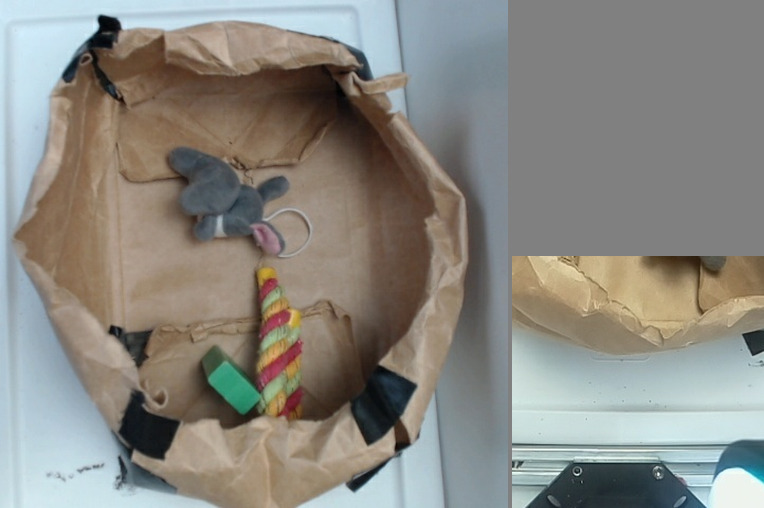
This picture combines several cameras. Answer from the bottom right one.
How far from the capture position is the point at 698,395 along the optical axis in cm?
30.4

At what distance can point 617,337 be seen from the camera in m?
0.173

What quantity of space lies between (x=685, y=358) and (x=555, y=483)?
0.140 meters

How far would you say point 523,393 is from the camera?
0.281 metres

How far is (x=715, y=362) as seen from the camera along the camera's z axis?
30.6 centimetres

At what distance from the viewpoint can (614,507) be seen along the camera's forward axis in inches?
10.18

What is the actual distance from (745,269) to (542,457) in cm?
22.4

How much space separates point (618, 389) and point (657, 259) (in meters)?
0.111

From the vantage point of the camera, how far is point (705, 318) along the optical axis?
17.1 centimetres

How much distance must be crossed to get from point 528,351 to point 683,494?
0.160 metres

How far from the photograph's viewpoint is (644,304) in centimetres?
29.6

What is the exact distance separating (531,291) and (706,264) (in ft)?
0.545

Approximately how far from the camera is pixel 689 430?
302mm

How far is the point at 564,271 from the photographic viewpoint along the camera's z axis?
0.163 metres

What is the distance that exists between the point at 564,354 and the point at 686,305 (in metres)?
0.106

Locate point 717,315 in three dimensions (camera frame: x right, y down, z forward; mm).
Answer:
(36, -30, 173)

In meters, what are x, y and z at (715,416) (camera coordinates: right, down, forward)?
(0.061, 0.027, 0.305)

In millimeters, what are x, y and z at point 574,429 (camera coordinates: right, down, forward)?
(-49, 38, 288)
